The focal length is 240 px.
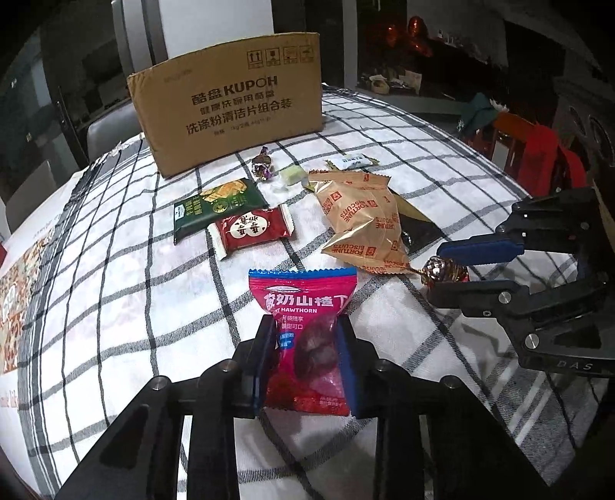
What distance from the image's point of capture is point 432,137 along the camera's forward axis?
300 mm

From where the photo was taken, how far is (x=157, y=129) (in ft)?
0.660

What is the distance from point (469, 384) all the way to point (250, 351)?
127 mm

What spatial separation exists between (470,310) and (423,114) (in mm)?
2893

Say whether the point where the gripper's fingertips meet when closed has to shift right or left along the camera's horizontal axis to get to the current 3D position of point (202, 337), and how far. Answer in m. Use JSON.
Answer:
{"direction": "left", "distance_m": 0.064}

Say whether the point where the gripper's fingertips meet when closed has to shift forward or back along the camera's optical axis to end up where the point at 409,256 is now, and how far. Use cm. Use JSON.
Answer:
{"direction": "forward", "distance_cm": 3.2}

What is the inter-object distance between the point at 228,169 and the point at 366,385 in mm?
263

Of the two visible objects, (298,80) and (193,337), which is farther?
(298,80)

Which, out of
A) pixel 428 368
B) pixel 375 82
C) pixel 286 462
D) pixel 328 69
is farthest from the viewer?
pixel 328 69

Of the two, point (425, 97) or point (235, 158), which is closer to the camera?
point (235, 158)

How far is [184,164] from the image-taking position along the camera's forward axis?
25.5 cm

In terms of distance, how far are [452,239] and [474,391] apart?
0.123m

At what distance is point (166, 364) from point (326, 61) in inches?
130.42

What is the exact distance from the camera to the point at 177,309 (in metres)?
0.146

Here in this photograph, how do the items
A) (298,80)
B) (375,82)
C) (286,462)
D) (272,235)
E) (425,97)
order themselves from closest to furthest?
(286,462)
(272,235)
(298,80)
(375,82)
(425,97)

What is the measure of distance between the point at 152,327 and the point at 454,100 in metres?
3.396

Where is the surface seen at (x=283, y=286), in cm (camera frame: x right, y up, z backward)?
(-1.0, -1.2, -11.6)

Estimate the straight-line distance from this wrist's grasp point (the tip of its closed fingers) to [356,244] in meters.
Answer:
0.055

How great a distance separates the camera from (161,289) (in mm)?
157

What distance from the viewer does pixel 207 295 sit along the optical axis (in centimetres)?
15.2

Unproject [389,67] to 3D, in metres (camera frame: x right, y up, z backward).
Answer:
(0.903, 2.080, -1.769)

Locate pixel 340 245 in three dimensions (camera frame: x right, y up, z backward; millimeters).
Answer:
(21, 9, -138)

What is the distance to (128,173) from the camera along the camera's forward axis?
30.2 cm

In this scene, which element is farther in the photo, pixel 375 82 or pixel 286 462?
pixel 375 82

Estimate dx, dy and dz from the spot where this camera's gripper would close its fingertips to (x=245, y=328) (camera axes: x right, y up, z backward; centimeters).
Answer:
(-3.6, -0.6, -0.6)

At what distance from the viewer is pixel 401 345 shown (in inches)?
4.88

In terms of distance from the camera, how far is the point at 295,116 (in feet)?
0.887
